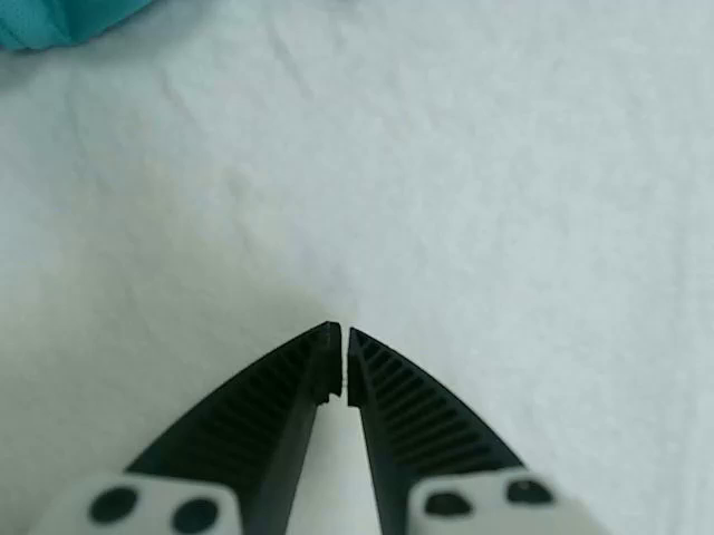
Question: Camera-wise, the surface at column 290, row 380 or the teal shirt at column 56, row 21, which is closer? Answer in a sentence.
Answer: In the depth comparison of the surface at column 290, row 380 and the teal shirt at column 56, row 21, the closer one is the surface at column 290, row 380.

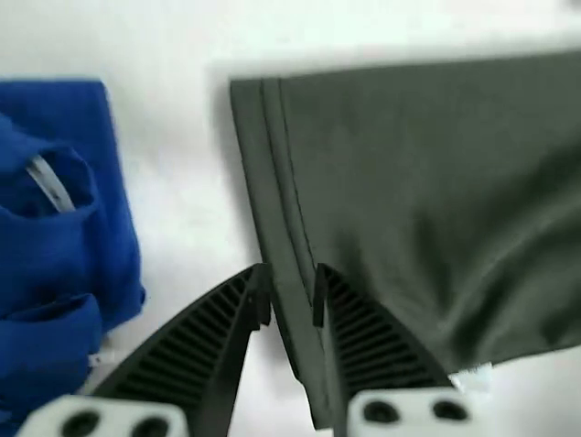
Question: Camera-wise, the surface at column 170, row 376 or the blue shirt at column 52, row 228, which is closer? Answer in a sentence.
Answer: In the depth comparison of the surface at column 170, row 376 and the blue shirt at column 52, row 228, the closer one is the surface at column 170, row 376.

